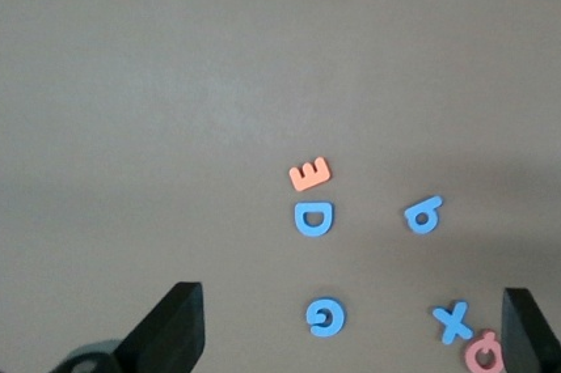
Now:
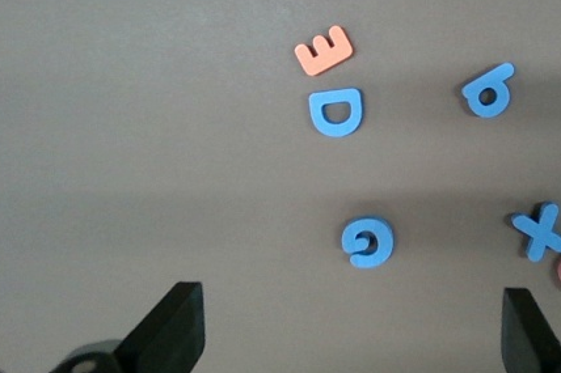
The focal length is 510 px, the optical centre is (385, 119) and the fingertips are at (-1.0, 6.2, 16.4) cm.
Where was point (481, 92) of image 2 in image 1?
[418, 215]
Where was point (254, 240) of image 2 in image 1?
[240, 307]
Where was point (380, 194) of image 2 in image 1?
[338, 281]
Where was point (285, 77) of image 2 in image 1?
[278, 189]
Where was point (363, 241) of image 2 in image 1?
[321, 316]
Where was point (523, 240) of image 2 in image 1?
[440, 327]
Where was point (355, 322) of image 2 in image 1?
out of view
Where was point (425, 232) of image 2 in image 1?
[368, 313]
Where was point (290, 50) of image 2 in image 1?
[285, 170]
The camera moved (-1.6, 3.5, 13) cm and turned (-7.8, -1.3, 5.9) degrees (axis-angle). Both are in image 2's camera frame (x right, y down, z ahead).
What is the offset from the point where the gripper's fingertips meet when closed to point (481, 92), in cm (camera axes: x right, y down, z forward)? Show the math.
Match in image 1: (418, 215)
Lens distortion: small
Corrected for the turn = (418, 215) rotated by (7.8, 1.3, -5.9) degrees = (435, 140)
Parallax in y = 140 - 92 = 48 px
Pixels from centre = 140 - 119 = 21 px
Depth = (focal length * move down - pixels from centre * move ahead) / parallax = (510 * 3.5 - 21 * 13) / 48 = (1785 - 273) / 48 = 1512 / 48 = 31.5 cm
Right of the camera = (x - centre x) * depth / focal length = (481 - 385) * 31.5 / 510 = 5.9 cm
Down from the camera = (y - centre y) * depth / focal length = (92 - 119) * 31.5 / 510 = -1.7 cm
From the fingertips = (right, down, depth) - fingertips = (5.9, -1.7, 31.5) - (-1.0, 6.2, 16.4) = (6.9, -7.9, 15.1) cm
Between the fingers? no
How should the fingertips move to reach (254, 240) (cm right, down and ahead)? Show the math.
Match in image 1: (240, 307)
Lens distortion: small, but there's too little parallax to triangulate reliably
Depth by eye ≈ 32.6 cm
Right of the camera = (x - centre x) * depth / focal length = (254 - 385) * 32.6 / 510 = -8.4 cm
Down from the camera = (y - centre y) * depth / focal length = (240 - 119) * 32.6 / 510 = 7.7 cm
From the fingertips = (right, down, depth) - fingertips = (-8.4, 7.7, 32.6) - (-1.0, 6.2, 16.4) = (-7.4, 1.5, 16.2) cm
Between the fingers? no
